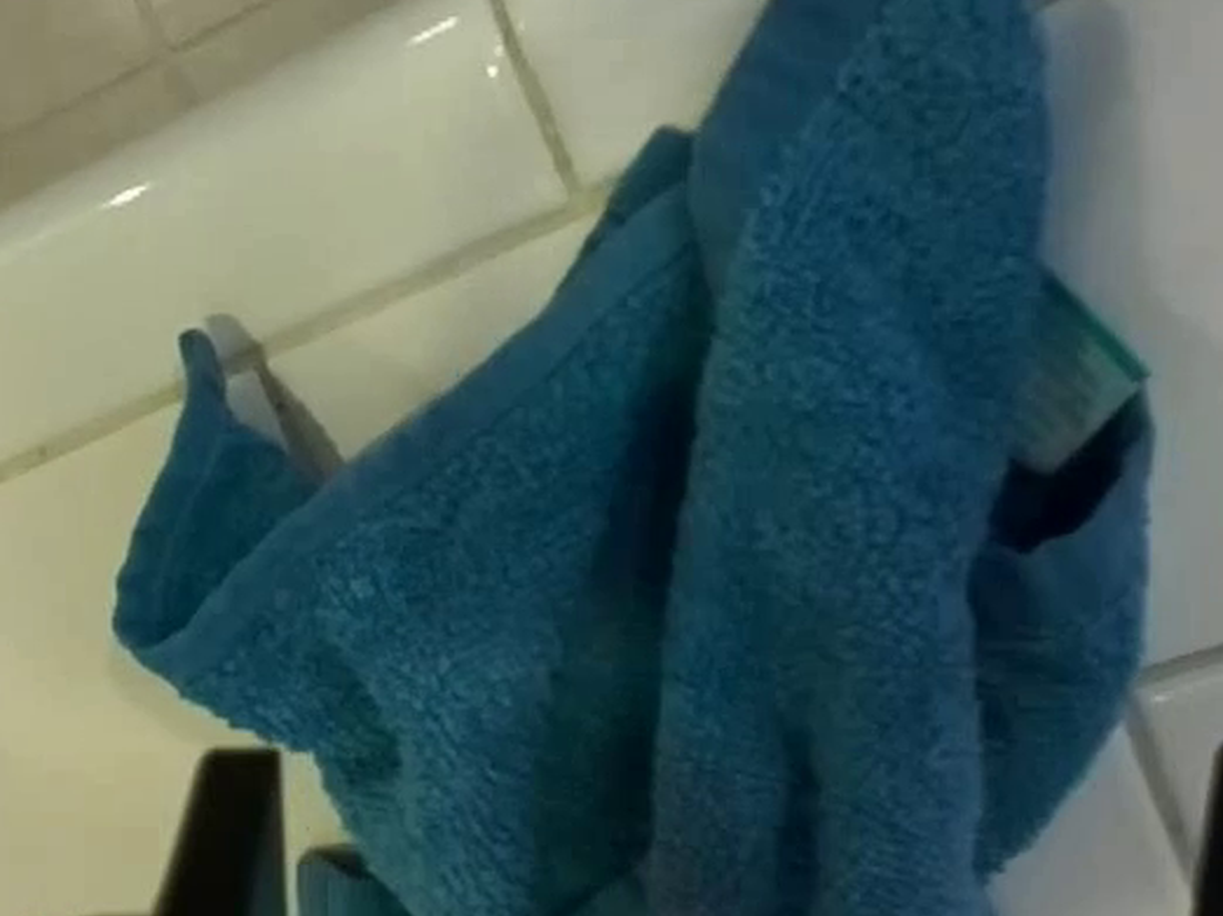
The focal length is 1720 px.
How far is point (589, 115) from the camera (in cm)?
27.1
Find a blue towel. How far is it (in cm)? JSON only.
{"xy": [797, 563], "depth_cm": 23.8}
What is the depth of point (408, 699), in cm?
27.0
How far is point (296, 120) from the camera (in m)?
0.285
